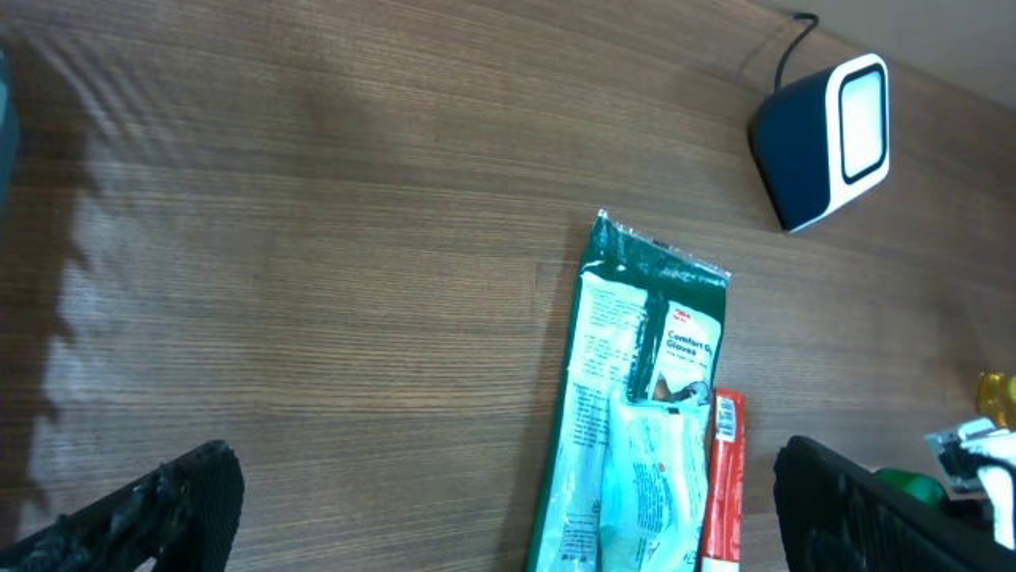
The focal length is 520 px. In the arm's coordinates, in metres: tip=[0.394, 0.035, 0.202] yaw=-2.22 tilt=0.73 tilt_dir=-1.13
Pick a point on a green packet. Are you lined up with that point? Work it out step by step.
Green packet: pixel (651, 293)
Spot straight below the gripper: (361, 409)
Error right in the picture ~ 0.197 m
Error up in the picture ~ 0.081 m
Picture right, in the arm's axes = (cos(yaw), sin(yaw)) = (cos(-2.22), sin(-2.22)) = (-0.605, -0.797)
Picture up, in the arm's axes = (-sin(yaw), cos(yaw)) = (0.797, -0.605)
Move = error right * picture right + error up * picture up = 0.197 * (-0.605, -0.797) + 0.081 * (0.797, -0.605) = (-0.055, -0.206) m
Target = tip + move = (0.394, 0.035) + (-0.055, -0.206) = (0.339, -0.171) m
Distance to move = sqrt((-0.055)**2 + (-0.206)**2) = 0.213 m
Lined up (within 0.02 m)? 0.213 >= 0.02, so no
